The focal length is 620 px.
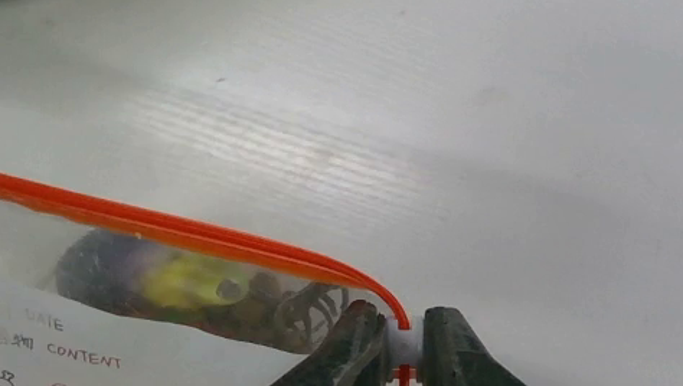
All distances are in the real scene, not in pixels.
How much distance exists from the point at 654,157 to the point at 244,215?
25.1 centimetres

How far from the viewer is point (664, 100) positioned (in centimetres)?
36.4

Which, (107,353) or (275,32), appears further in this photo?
(275,32)

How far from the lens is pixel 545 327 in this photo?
1.166ft

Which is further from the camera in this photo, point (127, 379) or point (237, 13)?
point (237, 13)

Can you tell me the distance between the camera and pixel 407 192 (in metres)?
0.372

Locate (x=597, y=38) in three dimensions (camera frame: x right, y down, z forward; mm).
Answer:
(157, -95, 372)

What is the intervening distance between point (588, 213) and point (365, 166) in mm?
138

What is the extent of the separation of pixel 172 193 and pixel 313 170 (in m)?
0.085

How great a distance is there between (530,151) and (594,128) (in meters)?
0.042

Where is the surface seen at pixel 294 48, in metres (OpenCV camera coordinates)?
(-0.027, -0.087, 0.388)

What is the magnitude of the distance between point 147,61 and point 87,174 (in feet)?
0.254

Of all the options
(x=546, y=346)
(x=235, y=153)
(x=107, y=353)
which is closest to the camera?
(x=107, y=353)

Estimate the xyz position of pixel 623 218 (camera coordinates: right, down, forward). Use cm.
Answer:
(17.0, 1.5, 35.8)

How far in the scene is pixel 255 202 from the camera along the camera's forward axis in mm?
380

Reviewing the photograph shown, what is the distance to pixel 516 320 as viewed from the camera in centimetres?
35.7

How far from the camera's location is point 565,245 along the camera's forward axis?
0.360 metres

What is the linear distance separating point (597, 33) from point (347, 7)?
15.3 centimetres

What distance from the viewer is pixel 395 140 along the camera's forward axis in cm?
37.6

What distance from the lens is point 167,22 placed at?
1.305 feet

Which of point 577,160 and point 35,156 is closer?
point 577,160

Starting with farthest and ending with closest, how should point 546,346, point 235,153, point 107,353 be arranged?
point 235,153 → point 546,346 → point 107,353

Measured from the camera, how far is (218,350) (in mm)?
178
